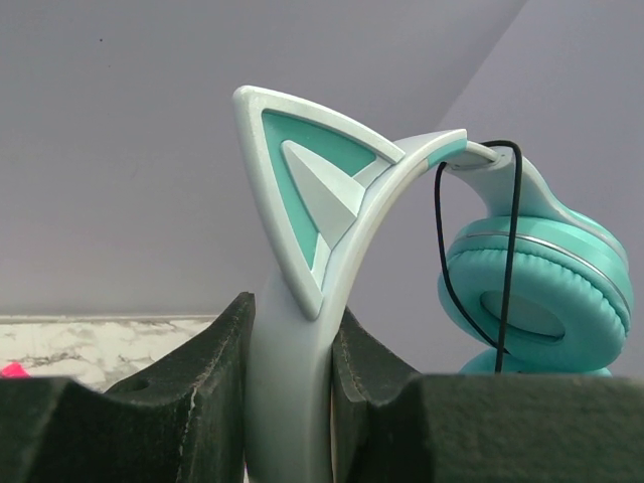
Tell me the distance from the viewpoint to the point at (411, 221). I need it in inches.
36.6 in
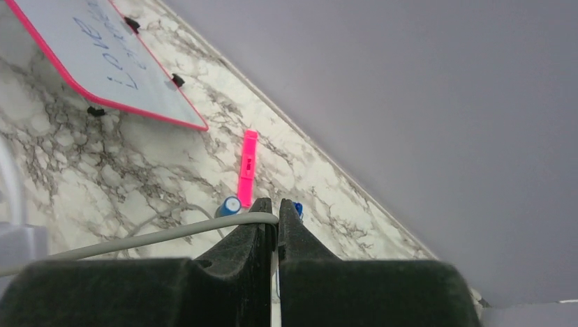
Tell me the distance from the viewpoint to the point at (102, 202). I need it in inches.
17.9 in
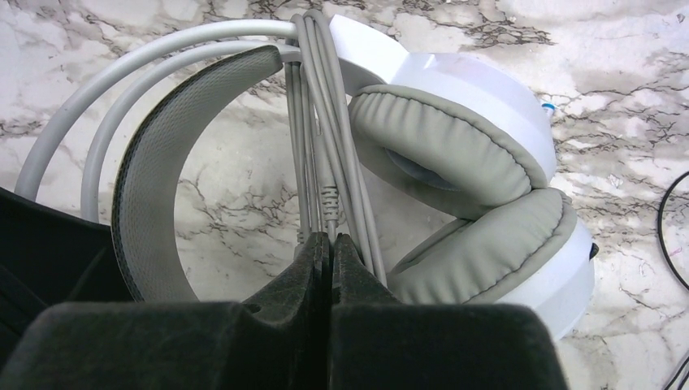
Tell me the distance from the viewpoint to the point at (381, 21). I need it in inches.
11.1 in
